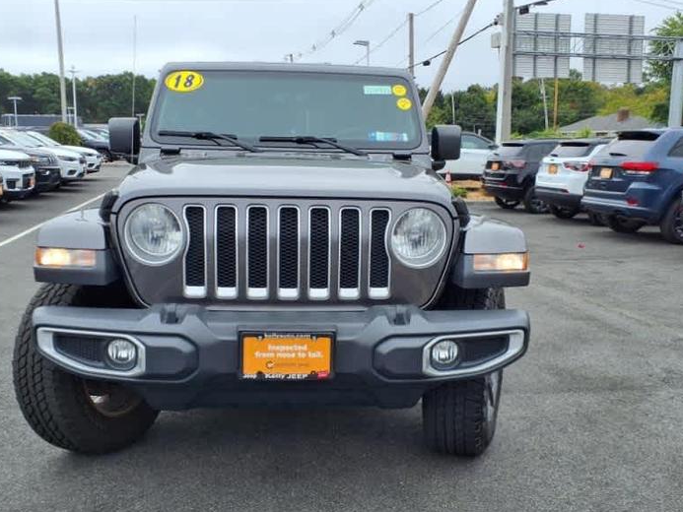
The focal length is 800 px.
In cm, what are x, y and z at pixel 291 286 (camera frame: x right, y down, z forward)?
(-20, 12, 311)

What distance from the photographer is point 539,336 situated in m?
6.17

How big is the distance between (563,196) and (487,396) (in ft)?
36.7

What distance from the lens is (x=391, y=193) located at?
3156 mm

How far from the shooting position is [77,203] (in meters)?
17.2

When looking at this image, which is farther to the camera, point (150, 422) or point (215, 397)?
point (150, 422)

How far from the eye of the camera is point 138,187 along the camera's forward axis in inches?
124

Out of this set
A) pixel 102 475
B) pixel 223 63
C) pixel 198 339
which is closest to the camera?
pixel 198 339

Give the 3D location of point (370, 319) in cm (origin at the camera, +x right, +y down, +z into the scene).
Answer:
(11, 24, 303)

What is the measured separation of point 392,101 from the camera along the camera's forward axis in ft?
15.6

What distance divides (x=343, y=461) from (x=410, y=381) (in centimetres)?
89

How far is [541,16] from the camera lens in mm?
27899

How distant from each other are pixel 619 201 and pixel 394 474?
30.1ft

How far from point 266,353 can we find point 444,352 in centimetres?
68

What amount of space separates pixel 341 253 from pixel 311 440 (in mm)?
1256

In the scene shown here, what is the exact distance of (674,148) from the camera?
1158 cm

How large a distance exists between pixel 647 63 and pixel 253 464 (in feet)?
196

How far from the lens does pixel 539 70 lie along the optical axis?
27665 millimetres

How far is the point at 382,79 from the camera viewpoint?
4.83 meters

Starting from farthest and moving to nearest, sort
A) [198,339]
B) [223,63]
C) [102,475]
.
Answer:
[223,63]
[102,475]
[198,339]

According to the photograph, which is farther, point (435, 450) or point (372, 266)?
point (435, 450)

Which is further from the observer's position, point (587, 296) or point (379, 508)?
point (587, 296)

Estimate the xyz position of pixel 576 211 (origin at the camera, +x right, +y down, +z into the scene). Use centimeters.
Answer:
(456, -87, 1566)
